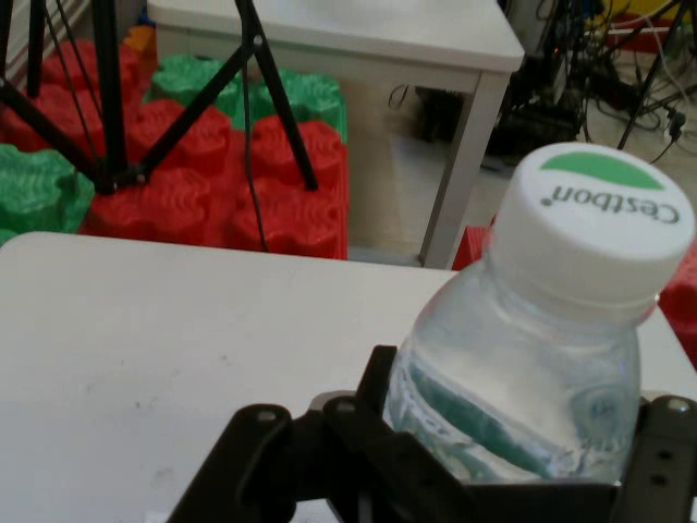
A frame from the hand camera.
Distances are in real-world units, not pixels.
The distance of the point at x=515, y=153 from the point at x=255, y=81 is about 1.1 m.
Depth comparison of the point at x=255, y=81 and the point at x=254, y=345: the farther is the point at x=255, y=81.
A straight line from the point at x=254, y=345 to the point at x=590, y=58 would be 2.1 m long.
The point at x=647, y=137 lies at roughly 2.2 m from the camera.
